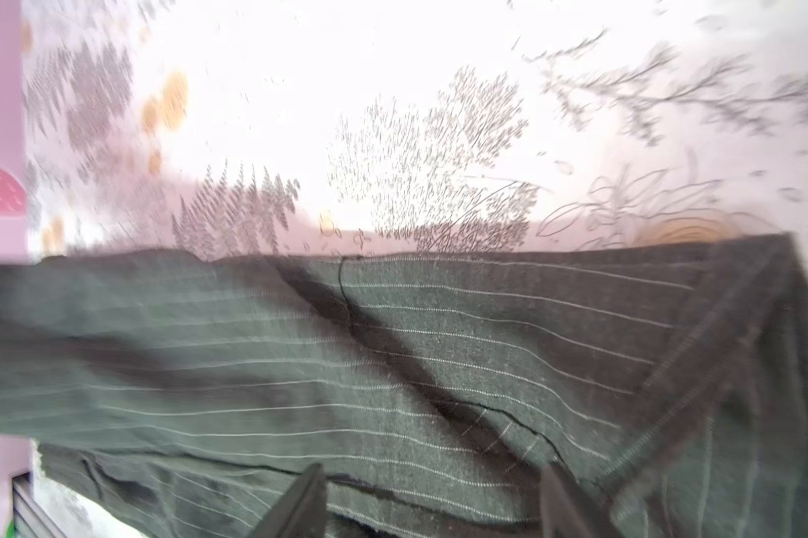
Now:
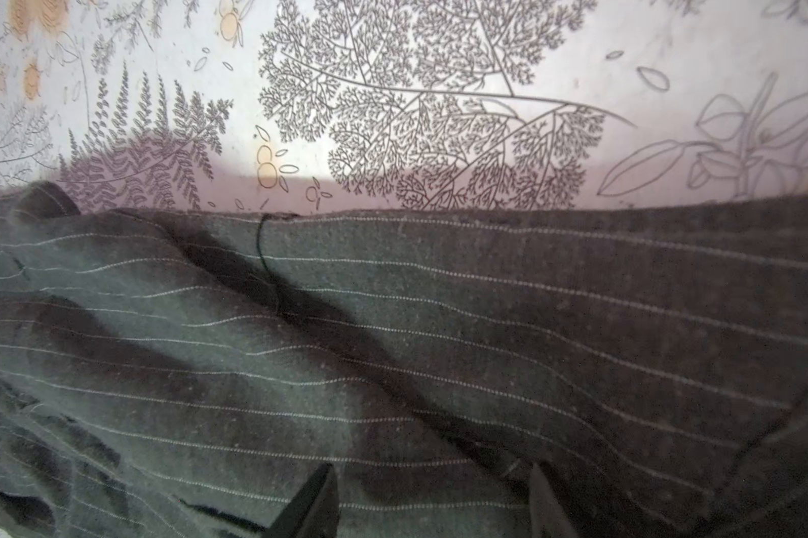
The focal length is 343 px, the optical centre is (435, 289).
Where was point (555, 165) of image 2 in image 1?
[511, 218]
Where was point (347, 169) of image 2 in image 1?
[381, 223]
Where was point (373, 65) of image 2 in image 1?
[397, 158]
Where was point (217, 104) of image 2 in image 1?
[293, 181]
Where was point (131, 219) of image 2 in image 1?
[236, 260]
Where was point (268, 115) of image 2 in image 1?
[329, 188]
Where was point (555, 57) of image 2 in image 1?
[507, 154]
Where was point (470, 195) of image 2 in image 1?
[460, 237]
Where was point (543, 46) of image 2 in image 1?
[500, 148]
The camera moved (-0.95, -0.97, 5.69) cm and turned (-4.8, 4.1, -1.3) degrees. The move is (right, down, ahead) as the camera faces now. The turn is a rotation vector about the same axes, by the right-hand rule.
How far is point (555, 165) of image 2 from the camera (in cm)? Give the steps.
Match in image 1: (511, 218)
Lens distortion: small
Corrected for the turn = (511, 218) rotated by (4.8, -4.1, 1.3) degrees = (489, 190)
Parallax in x = 489 - 555 = -66 px
Pixels from centre = 489 - 435 = 54 px
Depth = (focal length * move right - pixels from centre * move ahead) / parallax = (343 * (-0.95) - 54 * 5.69) / (-66) = (-325.85 - 307.26) / (-66) = -633.11 / (-66) = 9.6 cm
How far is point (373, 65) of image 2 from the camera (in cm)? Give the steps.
Match in image 1: (397, 158)
Lens distortion: small, but non-square pixels can throw off triangulation
Depth ~ 11.6 cm
